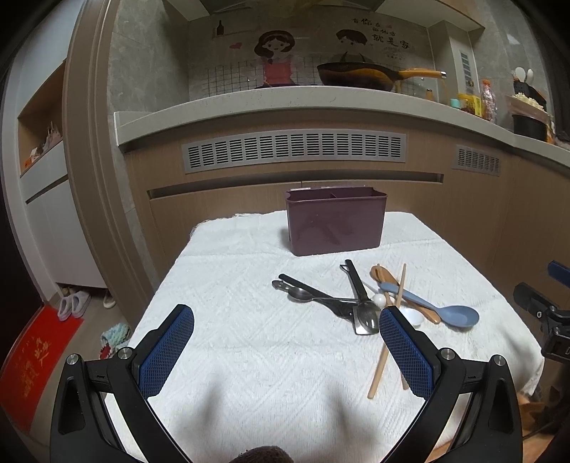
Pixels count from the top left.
[INFO] camera-to-pixel <329, 384> distance: 182 mm
[INFO] pixel <295, 173> depth (from camera): 535 mm
[INFO] lens-to-pixel <452, 219> distance: 580 mm
[INFO] pixel <171, 298> depth value: 309 mm
[INFO] est. distance pixel <245, 127> to pixel <329, 384>: 526 mm
